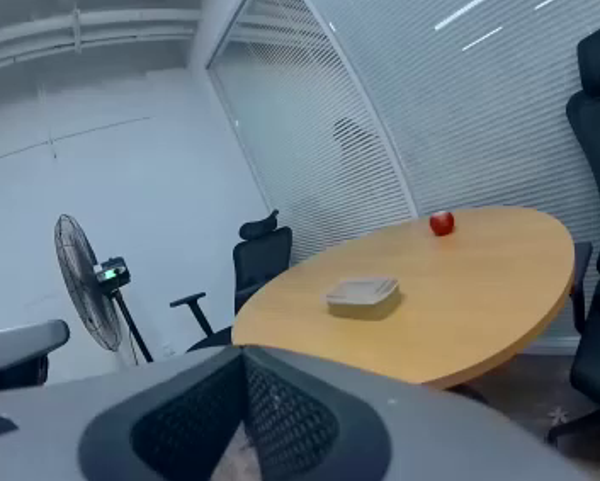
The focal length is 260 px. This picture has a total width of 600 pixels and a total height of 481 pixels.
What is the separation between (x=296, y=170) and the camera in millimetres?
1770

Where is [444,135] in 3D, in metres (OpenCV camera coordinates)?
(0.650, -0.440, 1.049)

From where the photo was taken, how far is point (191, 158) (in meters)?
2.005

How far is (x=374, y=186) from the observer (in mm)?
1402

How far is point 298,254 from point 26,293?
7.157ft

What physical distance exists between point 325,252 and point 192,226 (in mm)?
1196

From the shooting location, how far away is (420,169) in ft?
3.899

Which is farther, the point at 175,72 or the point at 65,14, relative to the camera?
the point at 175,72

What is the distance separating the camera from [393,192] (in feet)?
4.403

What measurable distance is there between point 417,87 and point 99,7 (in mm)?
2569

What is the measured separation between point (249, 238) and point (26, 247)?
1.757 meters

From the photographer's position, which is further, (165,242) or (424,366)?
(165,242)

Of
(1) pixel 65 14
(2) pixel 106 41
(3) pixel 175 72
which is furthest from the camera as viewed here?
(3) pixel 175 72

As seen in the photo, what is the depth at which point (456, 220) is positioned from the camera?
988mm

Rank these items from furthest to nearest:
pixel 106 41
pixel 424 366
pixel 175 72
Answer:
pixel 175 72, pixel 106 41, pixel 424 366

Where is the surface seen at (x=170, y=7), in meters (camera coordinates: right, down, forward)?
(-1.151, -2.303, 1.719)

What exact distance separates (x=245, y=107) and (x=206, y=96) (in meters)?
0.599

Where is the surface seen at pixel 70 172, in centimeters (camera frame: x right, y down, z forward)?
(-177.3, -51.4, 146.0)

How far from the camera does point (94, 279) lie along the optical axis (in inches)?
43.06

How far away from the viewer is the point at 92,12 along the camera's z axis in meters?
1.022

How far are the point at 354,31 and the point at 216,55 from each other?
1.351m

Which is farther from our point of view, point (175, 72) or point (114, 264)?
point (175, 72)

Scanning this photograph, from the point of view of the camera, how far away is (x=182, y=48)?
2.000m
